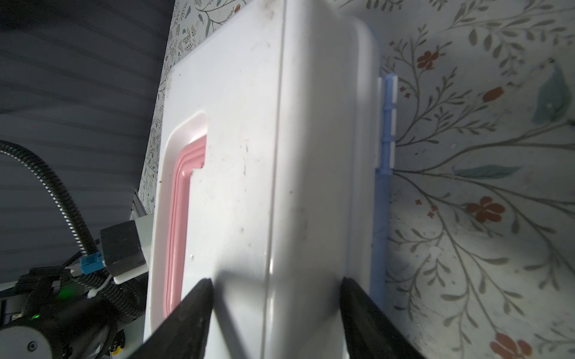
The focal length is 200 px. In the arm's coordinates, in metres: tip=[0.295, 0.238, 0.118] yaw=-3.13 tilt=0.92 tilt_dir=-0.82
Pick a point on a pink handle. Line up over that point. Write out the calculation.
Pink handle: at (192, 155)
Spot straight below the gripper: (275, 290)
Gap right in the picture ≈ -0.056 m
Gap up in the picture ≈ 0.068 m
Picture right, in the arm's axes = (cos(yaw), sin(yaw)) = (cos(-3.13), sin(-3.13)) = (-1.000, -0.012)
Picture up, in the arm's axes = (-sin(yaw), cos(yaw)) = (0.012, -1.000)
Move = gap right · picture right + gap up · picture up = -0.056 · (-1.000, -0.012) + 0.068 · (0.012, -1.000) = (0.057, -0.067) m
New position = tip + move = (0.295, 0.238) + (0.057, -0.067) = (0.352, 0.171) m
Length of the move = √(0.057² + (-0.067)²) = 0.088 m
Lined up already (within 0.02 m)? 0.088 ≥ 0.02, so no
